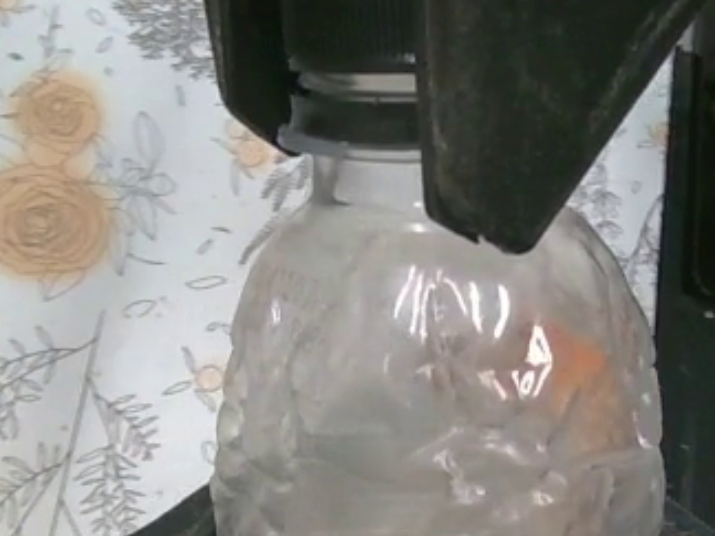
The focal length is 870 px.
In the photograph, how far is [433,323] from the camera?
0.08m

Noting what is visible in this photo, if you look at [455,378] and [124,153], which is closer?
[455,378]

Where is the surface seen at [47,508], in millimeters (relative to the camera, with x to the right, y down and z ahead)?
(-95, 74, 269)

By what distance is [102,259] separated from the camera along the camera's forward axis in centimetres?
30.6

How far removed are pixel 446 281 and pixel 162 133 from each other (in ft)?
0.86

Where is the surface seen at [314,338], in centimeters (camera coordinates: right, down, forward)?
(-0.4, 0.7, 8.7)

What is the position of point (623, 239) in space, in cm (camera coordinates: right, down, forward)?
(11.4, -1.2, 36.5)

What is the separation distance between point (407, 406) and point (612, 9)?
4.0 cm

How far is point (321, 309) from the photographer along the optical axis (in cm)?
8.8

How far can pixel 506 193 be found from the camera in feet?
0.25

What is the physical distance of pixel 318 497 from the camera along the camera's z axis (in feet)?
0.28

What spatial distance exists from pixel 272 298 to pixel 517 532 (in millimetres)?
35

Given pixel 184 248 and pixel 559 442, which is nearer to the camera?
pixel 559 442

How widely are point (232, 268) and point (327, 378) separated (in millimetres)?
234

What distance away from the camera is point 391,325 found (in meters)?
0.08

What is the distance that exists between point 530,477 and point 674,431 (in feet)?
0.91

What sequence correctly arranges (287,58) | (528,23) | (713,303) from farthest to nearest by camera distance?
(713,303) → (287,58) → (528,23)

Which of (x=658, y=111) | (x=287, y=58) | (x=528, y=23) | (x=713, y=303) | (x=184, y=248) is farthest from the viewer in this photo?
(x=658, y=111)

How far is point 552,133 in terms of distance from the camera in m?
0.08

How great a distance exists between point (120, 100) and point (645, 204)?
21.8 centimetres

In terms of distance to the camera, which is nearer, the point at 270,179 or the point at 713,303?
the point at 270,179

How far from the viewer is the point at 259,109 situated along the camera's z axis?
0.10 m

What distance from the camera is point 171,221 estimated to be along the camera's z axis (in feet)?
1.04
